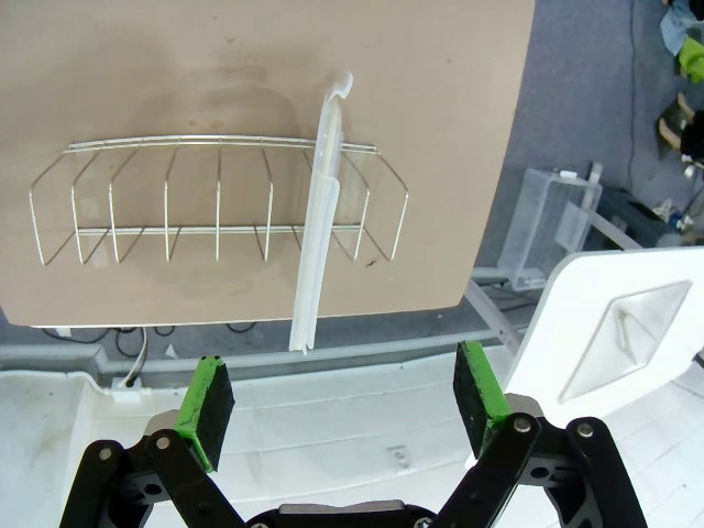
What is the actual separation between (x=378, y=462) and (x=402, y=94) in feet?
4.320

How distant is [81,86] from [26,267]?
0.671 ft

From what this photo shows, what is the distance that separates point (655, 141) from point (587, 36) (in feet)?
2.607

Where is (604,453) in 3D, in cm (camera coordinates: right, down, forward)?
(6.1, 4.4, 7.7)

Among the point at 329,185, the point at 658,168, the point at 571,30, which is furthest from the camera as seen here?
the point at 658,168

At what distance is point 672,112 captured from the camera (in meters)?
1.498

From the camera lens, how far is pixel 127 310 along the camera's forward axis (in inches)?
15.55

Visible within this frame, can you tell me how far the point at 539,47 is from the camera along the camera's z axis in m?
1.231

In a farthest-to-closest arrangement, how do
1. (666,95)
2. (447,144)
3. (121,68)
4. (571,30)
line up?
1. (666,95)
2. (571,30)
3. (447,144)
4. (121,68)

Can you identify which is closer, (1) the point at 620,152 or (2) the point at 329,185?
(2) the point at 329,185

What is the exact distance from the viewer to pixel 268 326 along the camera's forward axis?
160.3 cm

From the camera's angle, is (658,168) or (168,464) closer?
(168,464)

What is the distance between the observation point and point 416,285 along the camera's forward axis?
492mm

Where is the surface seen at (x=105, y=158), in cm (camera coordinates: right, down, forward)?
(-22.7, -10.4, 31.0)

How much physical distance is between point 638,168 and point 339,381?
187.4 cm

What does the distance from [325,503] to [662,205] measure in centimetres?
241.2

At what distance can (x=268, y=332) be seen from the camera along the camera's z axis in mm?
1621

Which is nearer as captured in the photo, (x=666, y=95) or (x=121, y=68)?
(x=121, y=68)

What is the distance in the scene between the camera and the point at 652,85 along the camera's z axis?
4.677ft

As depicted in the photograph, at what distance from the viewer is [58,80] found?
0.845ft

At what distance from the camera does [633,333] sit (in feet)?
2.470

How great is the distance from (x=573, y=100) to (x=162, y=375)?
6.798ft

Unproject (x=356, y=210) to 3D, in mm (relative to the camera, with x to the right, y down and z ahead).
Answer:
(5, -64, 414)
